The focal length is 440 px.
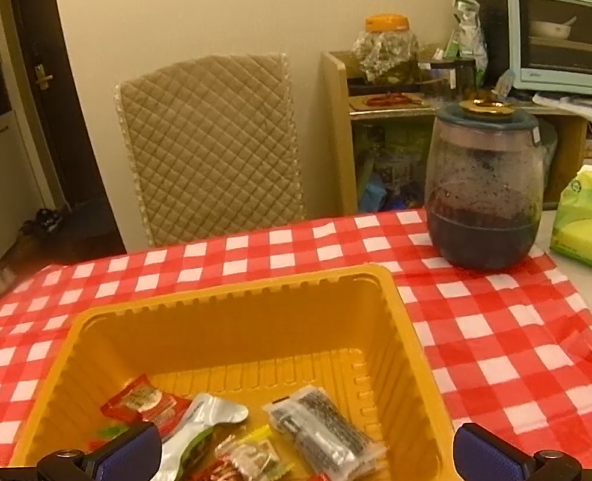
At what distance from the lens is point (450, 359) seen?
13.61 inches

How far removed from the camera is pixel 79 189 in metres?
3.066

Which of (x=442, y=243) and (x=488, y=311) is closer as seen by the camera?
(x=488, y=311)

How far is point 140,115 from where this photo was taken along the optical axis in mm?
1053

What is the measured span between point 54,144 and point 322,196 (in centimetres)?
243.5

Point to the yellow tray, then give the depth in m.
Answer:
(372, 288), 0.354 m

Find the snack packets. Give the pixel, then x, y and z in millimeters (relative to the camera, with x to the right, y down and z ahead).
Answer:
[243,453], at (-35, 137, 267)

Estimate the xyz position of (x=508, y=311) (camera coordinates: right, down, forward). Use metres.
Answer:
(0.199, 0.061, 0.384)

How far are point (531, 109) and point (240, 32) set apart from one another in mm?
799

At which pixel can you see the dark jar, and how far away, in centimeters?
(484, 192), 40.2 centimeters

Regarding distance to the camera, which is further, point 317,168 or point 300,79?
point 317,168

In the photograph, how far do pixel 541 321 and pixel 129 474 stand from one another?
0.383 meters

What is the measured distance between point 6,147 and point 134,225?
1.823 meters

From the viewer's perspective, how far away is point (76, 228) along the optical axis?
9.096 feet

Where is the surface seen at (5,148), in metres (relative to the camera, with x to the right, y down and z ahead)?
(-1.901, -0.693, 2.490)

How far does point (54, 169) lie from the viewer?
9.689 feet

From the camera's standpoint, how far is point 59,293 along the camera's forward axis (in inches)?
21.09

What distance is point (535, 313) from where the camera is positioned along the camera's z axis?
376 millimetres

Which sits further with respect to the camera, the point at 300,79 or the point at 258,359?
the point at 300,79

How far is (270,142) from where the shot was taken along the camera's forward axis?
111.4 cm
